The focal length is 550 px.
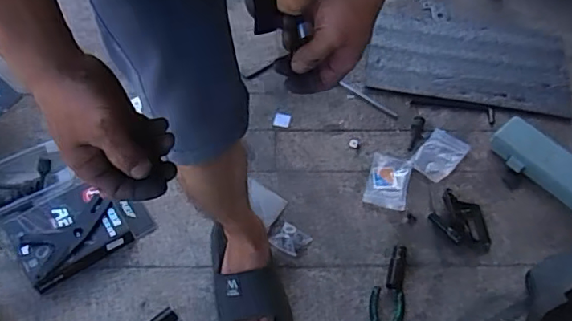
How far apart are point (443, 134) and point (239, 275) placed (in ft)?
1.66

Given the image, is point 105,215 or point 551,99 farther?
point 551,99

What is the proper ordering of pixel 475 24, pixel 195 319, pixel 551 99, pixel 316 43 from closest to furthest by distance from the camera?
pixel 316 43, pixel 195 319, pixel 551 99, pixel 475 24

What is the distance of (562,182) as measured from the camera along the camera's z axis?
1025mm

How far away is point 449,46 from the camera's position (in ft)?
4.10

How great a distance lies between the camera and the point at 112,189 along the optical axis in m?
0.45

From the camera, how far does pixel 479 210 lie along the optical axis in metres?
1.00

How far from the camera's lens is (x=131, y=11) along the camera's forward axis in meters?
0.53

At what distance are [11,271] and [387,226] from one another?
2.163ft

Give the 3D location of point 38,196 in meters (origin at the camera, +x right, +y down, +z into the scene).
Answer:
(-0.453, 0.065, 1.015)

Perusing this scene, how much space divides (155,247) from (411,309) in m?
0.45

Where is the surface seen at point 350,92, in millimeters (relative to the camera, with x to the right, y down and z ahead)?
(138, -145, 1170)

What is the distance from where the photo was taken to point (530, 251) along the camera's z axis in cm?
95.6

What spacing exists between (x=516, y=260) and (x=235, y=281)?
1.591 ft

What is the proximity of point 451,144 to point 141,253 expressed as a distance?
625 millimetres

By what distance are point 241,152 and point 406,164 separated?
44.4cm

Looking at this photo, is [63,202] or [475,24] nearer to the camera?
[63,202]

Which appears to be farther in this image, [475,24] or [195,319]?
[475,24]

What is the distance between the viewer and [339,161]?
1.07 metres

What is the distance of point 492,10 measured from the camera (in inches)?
52.31

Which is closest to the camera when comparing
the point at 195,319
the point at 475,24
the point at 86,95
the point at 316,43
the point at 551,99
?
the point at 86,95

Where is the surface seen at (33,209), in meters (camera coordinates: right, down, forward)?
(-0.453, 0.087, 0.994)

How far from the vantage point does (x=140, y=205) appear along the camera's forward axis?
39.65 inches
